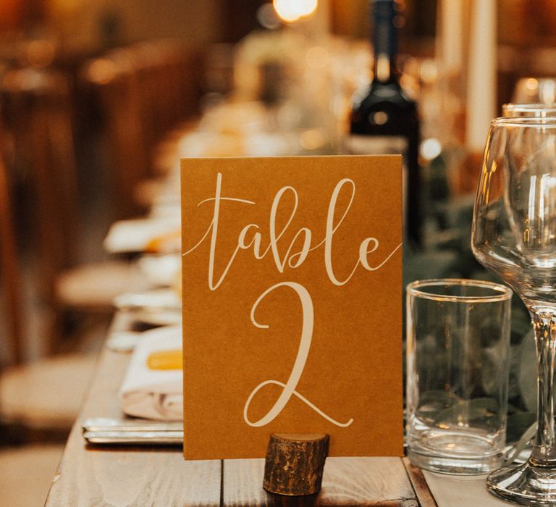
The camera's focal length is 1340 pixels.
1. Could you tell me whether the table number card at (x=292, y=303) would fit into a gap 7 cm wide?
No
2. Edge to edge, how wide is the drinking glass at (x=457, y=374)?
Roughly 7.0 cm.
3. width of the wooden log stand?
Best guess: 4.6 cm.
